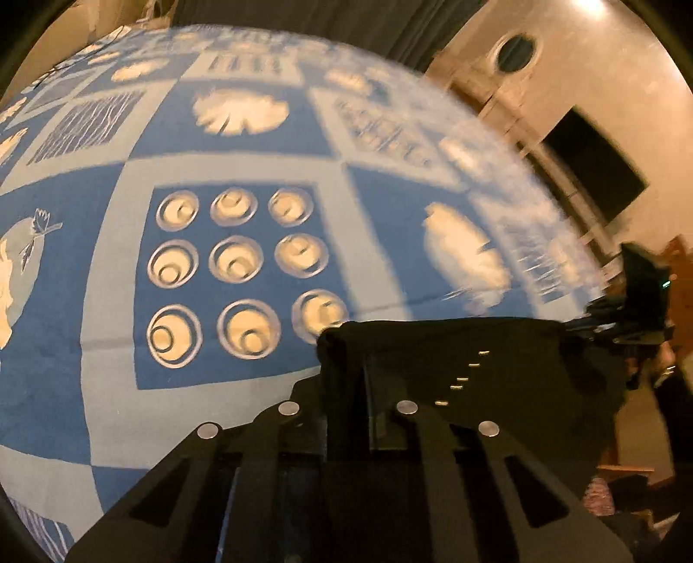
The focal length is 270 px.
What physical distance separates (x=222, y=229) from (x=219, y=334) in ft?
0.259

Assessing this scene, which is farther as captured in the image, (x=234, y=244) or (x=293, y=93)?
(x=293, y=93)

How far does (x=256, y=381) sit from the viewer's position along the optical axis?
135mm

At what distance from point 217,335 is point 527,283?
379 millimetres

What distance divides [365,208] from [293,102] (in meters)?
0.234

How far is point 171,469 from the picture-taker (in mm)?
38

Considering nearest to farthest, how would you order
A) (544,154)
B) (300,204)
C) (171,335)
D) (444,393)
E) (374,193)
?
(171,335)
(444,393)
(300,204)
(374,193)
(544,154)

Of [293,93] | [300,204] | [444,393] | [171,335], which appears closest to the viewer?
[171,335]

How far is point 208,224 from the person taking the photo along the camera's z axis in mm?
171

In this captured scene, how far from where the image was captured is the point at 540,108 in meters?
1.486

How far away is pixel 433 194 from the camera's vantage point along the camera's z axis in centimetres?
31.7

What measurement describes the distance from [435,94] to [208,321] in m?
1.226

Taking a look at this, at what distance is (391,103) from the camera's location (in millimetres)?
489

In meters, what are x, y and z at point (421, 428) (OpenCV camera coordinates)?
(0.019, 0.036, 0.060)

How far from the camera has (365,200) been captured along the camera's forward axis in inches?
9.86

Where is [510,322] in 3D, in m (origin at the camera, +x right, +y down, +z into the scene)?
(0.171, 0.035, 0.238)

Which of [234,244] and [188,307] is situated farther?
[234,244]

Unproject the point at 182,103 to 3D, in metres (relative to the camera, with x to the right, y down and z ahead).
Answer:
(-0.215, -0.244, 0.234)

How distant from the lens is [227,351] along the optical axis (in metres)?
0.137

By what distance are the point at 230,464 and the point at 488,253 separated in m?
0.340

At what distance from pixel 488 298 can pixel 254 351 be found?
0.232 metres

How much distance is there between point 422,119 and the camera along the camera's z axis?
0.508 meters
